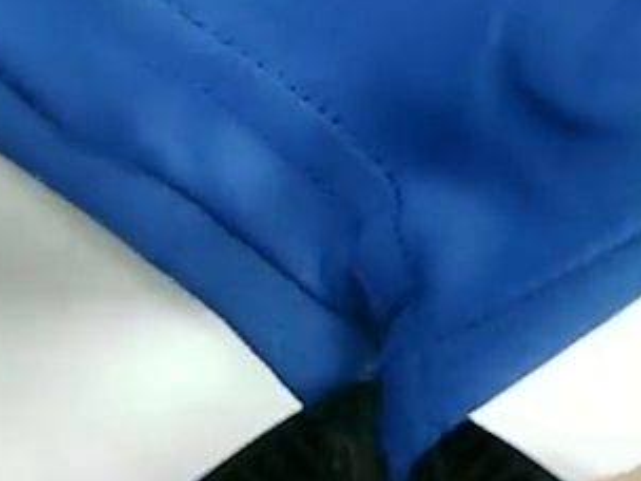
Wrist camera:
**Question:** Would you say the surface at (308, 271) is behind the surface at (211, 420), depth-wise, from the camera's view? (yes/no)
**Answer:** No

**Question:** Between the surface at (104, 452) and the surface at (384, 171), which is nearer the lens?
**Answer:** surface at (384, 171)

**Question:** What distance is there between the surface at (308, 271) and the surface at (384, 171), in centimeters? Leave out the unit.
**Answer:** 1.8

**Question:** Give me the range from the camera to the surface at (203, 93). Give it in centimeters. Leave out the unit.
**Answer:** 12.5

**Question:** Depth to the surface at (370, 108), please. Give it in centimeters. Leave out the unit.
**Answer:** 12.8

**Question:** What's the distance from my viewpoint to the surface at (422, 304), in centimeters? Leave out the unit.
**Answer:** 13.4

**Question:** Based on this photo, what's the distance between the surface at (104, 452) and the surface at (203, 93), in centimeters? Leave out the unit.
**Answer:** 7.2

